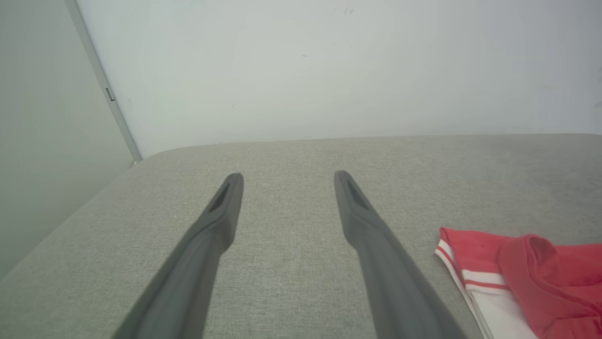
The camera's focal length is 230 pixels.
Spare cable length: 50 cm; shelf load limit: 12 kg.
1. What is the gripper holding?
Nothing
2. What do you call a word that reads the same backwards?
A palindrome
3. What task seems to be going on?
Handling or folding clothing
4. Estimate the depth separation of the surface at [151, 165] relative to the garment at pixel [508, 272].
Relative to the garment at pixel [508, 272], the surface at [151, 165] is further back by 29cm.
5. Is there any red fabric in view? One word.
Yes
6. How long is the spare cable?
The spare cable is 50 cm long.
